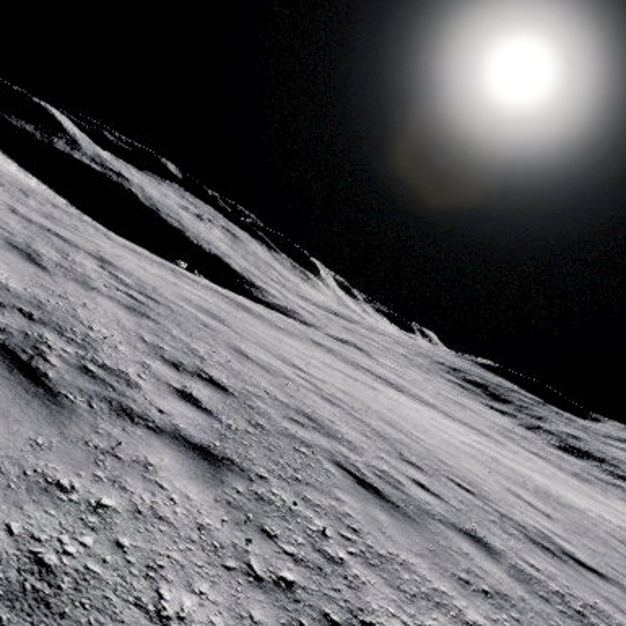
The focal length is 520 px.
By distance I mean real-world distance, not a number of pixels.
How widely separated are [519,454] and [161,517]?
57485mm

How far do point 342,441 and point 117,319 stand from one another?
12.0ft

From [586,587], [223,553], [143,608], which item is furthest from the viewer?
[586,587]

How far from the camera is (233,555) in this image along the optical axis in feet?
10.9

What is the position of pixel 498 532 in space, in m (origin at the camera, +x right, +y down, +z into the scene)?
(2.72, 3.29, 7.78)

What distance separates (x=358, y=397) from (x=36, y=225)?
8.62 m

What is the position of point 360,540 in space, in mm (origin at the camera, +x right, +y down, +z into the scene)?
(417, 2099, 4684)

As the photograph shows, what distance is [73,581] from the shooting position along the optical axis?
2.34 metres

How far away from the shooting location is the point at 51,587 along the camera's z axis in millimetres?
2226

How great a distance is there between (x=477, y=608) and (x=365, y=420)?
18.5ft

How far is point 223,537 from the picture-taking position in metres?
3.45

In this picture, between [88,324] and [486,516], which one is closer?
[88,324]

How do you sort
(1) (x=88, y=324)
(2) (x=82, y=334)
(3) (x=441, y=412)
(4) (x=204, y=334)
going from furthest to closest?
1. (3) (x=441, y=412)
2. (4) (x=204, y=334)
3. (1) (x=88, y=324)
4. (2) (x=82, y=334)

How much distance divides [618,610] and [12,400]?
830cm

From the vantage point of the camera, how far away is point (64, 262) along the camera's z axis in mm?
8528

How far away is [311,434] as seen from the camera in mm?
6977

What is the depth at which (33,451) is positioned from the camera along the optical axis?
310 cm

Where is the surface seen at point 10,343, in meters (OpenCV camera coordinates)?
(-2.63, 0.28, 4.29)

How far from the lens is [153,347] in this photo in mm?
6633

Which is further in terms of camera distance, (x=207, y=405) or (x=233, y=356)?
(x=233, y=356)

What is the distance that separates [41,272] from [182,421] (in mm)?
3551

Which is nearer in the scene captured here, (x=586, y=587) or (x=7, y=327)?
(x=7, y=327)

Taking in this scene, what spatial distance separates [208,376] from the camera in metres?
6.81
